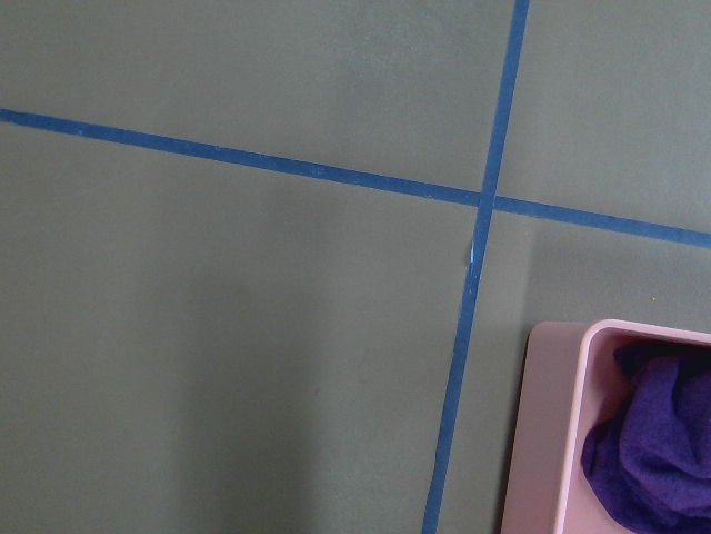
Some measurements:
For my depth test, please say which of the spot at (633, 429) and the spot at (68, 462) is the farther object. The spot at (68, 462).
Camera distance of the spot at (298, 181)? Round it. 0.36 meters.
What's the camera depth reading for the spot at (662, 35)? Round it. 0.36 meters.
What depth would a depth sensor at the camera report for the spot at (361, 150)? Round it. 0.36 meters.
